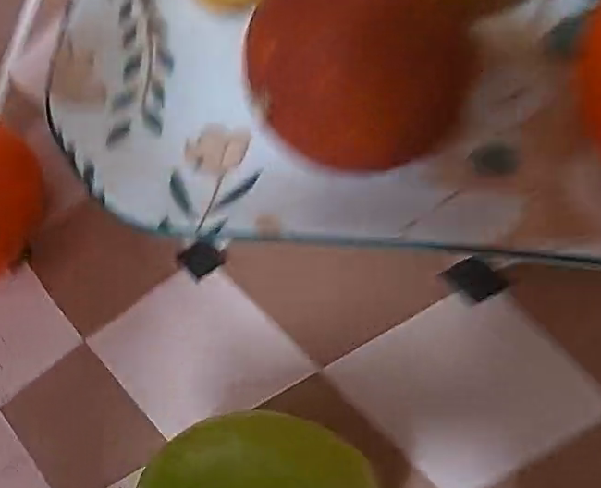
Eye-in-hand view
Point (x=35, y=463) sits 178 millimeters from the camera.
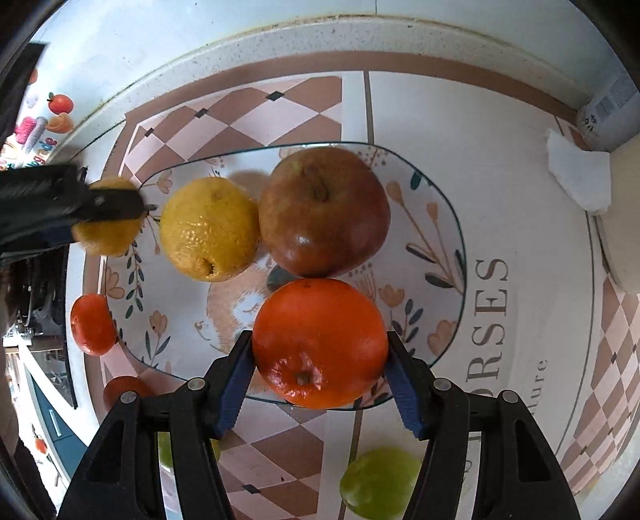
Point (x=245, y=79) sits 192 millimeters from the camera.
